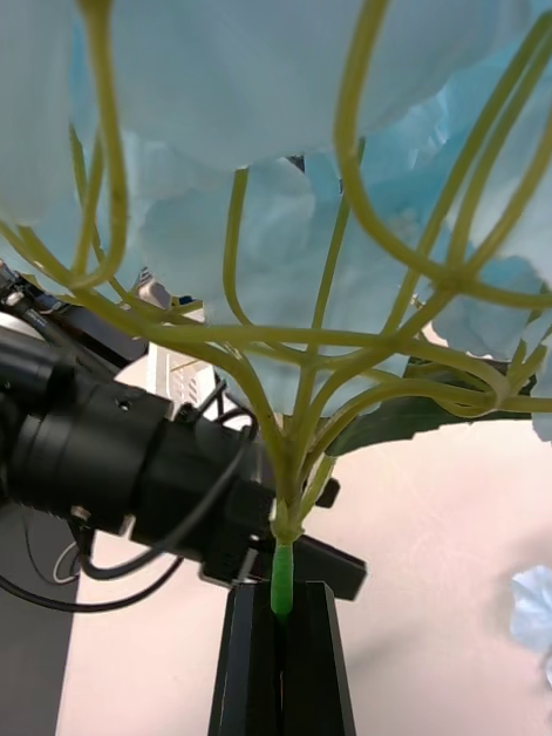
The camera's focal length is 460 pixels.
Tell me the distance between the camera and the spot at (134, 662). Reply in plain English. From where the picture was taken, the spot at (134, 662) is about 47.4 cm away.
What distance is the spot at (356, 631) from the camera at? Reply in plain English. Measured from the camera, the spot at (356, 631) is 39.4 cm away.
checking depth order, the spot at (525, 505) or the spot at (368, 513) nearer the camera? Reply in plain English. Of the spot at (525, 505) and the spot at (368, 513), the shallower in depth is the spot at (525, 505).
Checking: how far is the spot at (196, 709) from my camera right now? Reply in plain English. From the lens, the spot at (196, 709) is about 41.0 cm away.
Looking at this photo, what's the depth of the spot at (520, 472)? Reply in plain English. The camera is separated from the spot at (520, 472) by 42.7 cm.
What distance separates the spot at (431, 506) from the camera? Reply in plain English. The spot at (431, 506) lies at roughly 44.4 cm from the camera.
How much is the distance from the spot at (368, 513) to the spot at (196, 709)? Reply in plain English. The real-world distance between the spot at (368, 513) and the spot at (196, 709) is approximately 23.8 cm.
